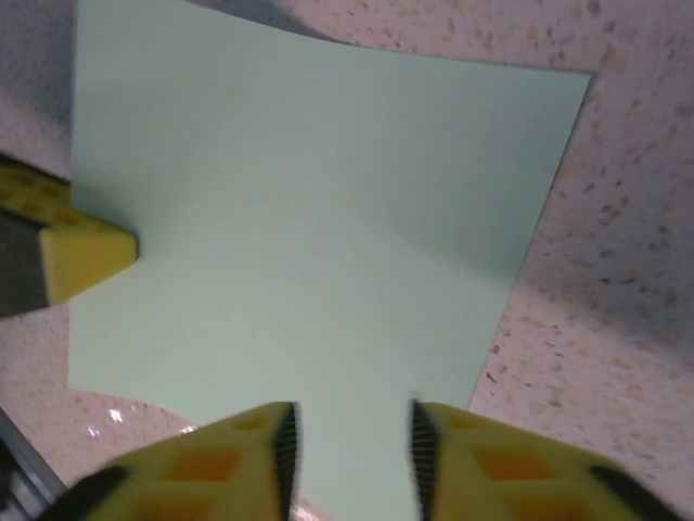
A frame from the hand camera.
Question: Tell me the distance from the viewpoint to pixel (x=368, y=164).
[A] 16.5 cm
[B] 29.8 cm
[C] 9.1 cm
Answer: [A]

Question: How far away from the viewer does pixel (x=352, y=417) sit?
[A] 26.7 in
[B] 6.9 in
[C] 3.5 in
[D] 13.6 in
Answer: [B]

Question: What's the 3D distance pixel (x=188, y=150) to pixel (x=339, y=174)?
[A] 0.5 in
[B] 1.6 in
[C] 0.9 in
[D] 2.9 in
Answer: [D]

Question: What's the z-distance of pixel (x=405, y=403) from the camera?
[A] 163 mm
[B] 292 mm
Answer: [A]

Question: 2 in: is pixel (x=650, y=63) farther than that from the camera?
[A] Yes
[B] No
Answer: [A]

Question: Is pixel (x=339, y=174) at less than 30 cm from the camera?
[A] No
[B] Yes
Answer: [B]

